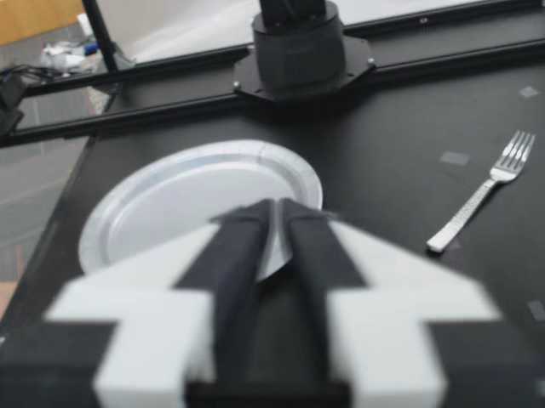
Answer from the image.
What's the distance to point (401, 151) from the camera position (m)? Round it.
0.66 metres

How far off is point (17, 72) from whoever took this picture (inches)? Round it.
40 inches

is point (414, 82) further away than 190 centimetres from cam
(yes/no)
no

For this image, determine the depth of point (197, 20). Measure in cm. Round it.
110 centimetres

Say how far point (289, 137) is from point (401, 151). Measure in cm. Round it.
16 centimetres

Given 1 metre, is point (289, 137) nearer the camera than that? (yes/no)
yes

